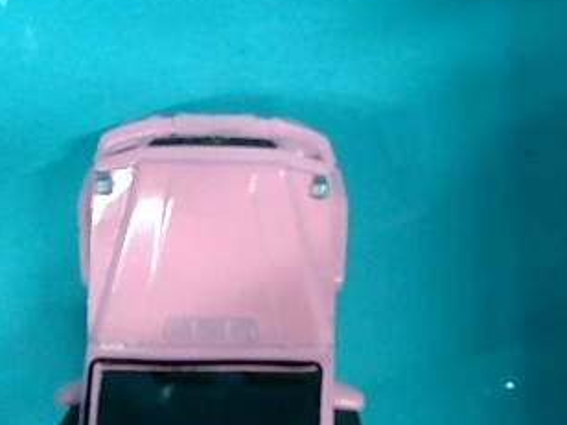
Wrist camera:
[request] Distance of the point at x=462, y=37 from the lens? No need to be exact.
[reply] 162 mm
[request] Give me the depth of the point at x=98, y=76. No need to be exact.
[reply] 148 mm
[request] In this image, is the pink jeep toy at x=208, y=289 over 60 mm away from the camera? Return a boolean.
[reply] true
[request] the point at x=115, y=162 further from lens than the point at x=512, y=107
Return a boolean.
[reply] false
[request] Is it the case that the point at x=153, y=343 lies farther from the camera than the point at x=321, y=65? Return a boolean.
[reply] false
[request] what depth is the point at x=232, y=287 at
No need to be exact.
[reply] 138 mm
